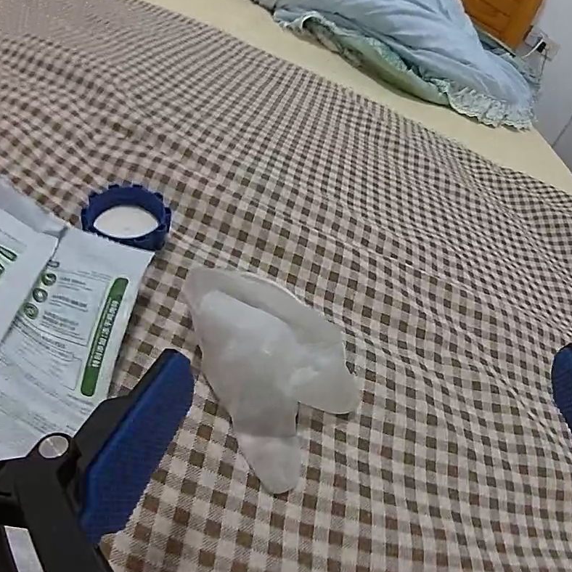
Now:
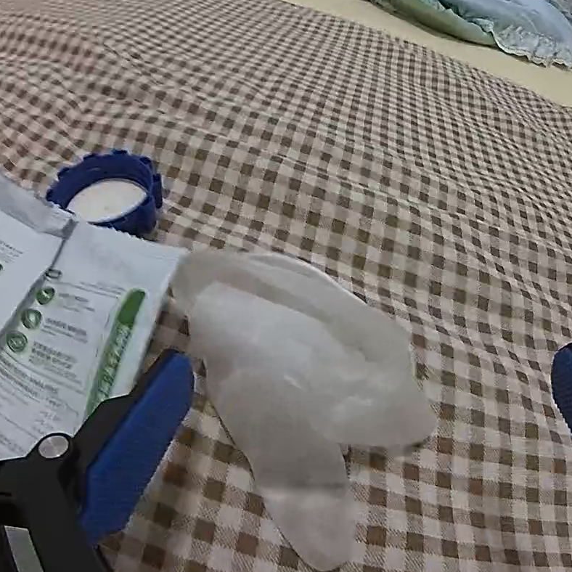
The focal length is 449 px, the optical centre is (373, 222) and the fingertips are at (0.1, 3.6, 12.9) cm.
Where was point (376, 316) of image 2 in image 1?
[322, 323]
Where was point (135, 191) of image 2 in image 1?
[148, 218]
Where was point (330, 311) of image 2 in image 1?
[291, 316]
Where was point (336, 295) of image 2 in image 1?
[295, 305]
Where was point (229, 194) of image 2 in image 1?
[216, 227]
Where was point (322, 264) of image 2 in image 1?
[284, 285]
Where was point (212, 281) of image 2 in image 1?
[212, 289]
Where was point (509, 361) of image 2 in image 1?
[418, 370]
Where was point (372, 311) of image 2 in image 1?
[319, 319]
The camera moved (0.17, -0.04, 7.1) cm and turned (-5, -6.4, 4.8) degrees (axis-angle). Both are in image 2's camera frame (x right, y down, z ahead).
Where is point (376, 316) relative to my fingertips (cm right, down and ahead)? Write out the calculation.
Match in image 1: (322, 323)
Lens distortion: small
With the camera's turn undone = (322, 323) rotated by (5, 6.4, -4.8) degrees = (380, 284)
Shift in y = 284 - 316 = -32 px
Pixels from centre = 284 - 222 = 62 px
Depth = (focal length × move down - pixels from centre × move ahead) / shift = (449 × (-0.04) - 62 × 7.1) / (-32) = (-17.96 - 440.2) / (-32) = -458.16 / (-32) = 14.3 cm
Right of the camera = (x - centre x) × depth / focal length = (376 - 373) × 14.3 / 449 = 0.1 cm
Down from the camera = (y - centre y) × depth / focal length = (316 - 222) × 14.3 / 449 = 3.0 cm
Offset = (right, down, depth) - fingertips = (0.1, 3.0, 14.3) - (0.1, 3.6, 12.9) = (0.0, -0.6, 1.4) cm
If I closed now, would that point be between the fingertips? maybe
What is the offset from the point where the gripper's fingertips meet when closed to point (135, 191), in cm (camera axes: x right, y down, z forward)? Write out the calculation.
Match in image 1: (148, 218)
Lens distortion: noticeable, but triangulation still works here
With the camera's turn undone = (148, 218) rotated by (5, 6.4, -4.8) degrees = (206, 196)
Shift in x = 206 - 135 = 71 px
Pixels from centre = 206 - 373 = -167 px
Depth = (focal length × move right - pixels from centre × move ahead) / shift = (449 × 0.17 - (-167) × 7.1) / 71 = (76.33 - (-1185.7)) / 71 = 1262.03 / 71 = 17.8 cm
Right of the camera ≈ -10.5 cm
Down from the camera ≈ -1.4 cm
Offset = (right, down, depth) - fingertips = (-10.5, -1.4, 17.8) - (0.1, 3.6, 12.9) = (-10.6, -5.0, 4.9) cm
If I closed now, would that point be between the fingertips? no
